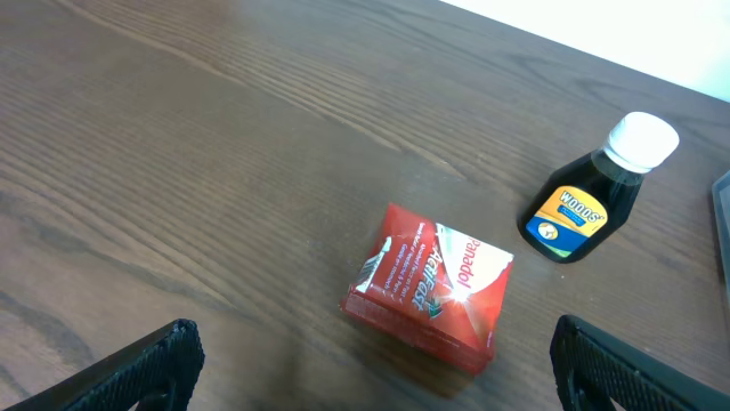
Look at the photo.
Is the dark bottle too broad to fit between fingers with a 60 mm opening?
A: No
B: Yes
A
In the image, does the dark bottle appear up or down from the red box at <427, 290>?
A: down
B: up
B
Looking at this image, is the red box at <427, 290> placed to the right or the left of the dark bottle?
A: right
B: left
B
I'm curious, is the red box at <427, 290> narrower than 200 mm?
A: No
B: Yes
B
